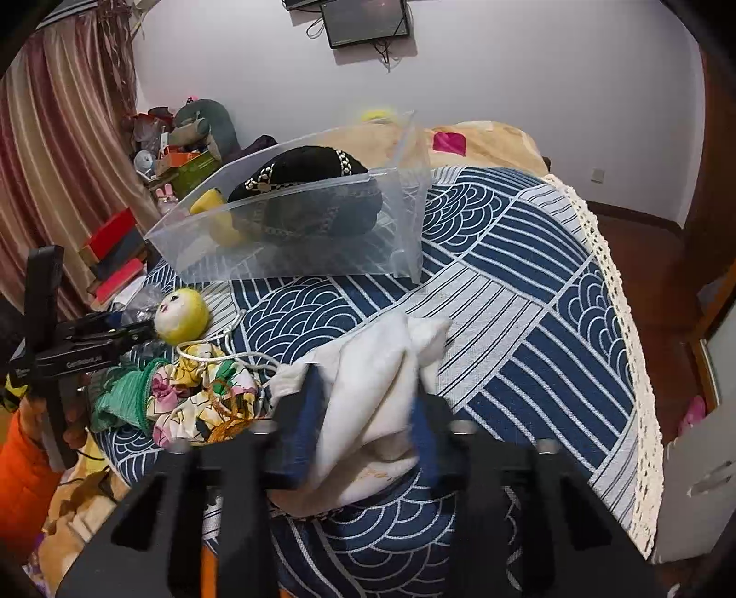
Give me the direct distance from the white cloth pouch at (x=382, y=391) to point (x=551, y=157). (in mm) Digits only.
1676

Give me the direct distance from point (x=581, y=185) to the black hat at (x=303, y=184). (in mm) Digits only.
1778

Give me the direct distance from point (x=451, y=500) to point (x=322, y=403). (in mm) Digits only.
68

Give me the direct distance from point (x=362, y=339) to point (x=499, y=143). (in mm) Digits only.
715

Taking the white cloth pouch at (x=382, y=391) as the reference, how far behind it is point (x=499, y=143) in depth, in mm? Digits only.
470

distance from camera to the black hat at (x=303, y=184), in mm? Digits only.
145

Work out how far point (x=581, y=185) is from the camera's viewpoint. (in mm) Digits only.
1161

